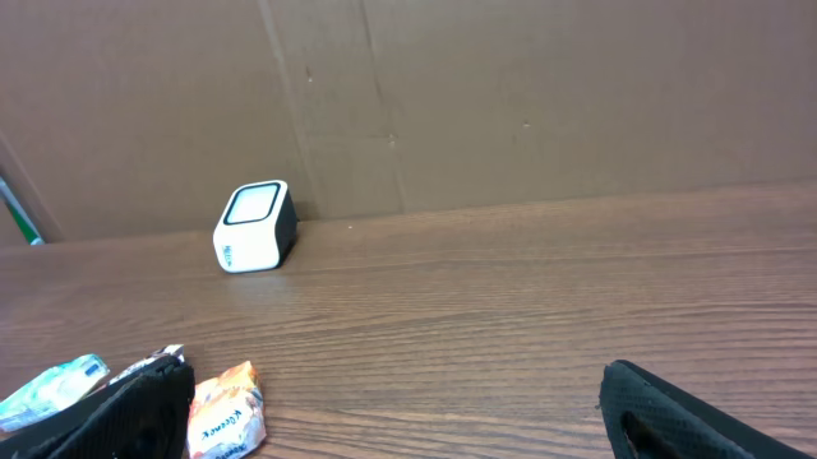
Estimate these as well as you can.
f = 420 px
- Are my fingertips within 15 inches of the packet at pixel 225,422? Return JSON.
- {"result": true}
